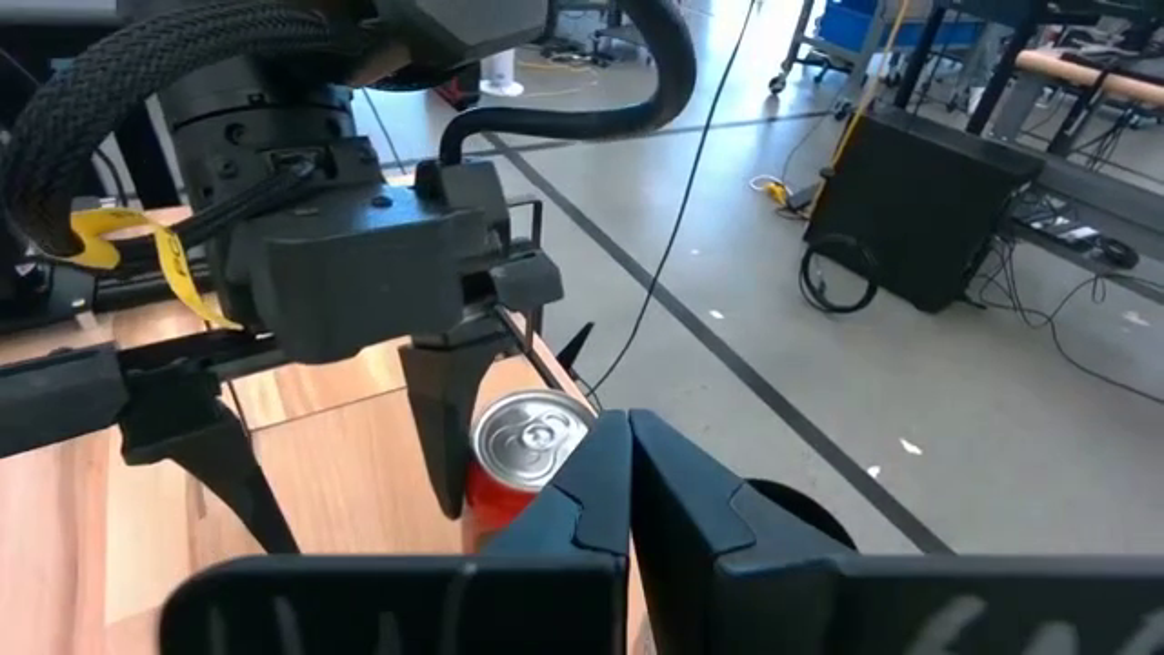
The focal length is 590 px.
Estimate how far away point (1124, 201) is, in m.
1.865
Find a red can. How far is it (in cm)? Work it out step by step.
Pixel: (531, 428)
Endpoints: (464, 511), (560, 391)
Size in the image = √((560 - 464)² + (511 - 391)²) = 154 px
Actual size ≈ 6.3 cm
Distance from the camera = focal length · actual size / size in the image = 590 · 6.3 / 154 = 24.1 cm
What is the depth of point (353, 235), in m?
0.141
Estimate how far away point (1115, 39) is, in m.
2.159
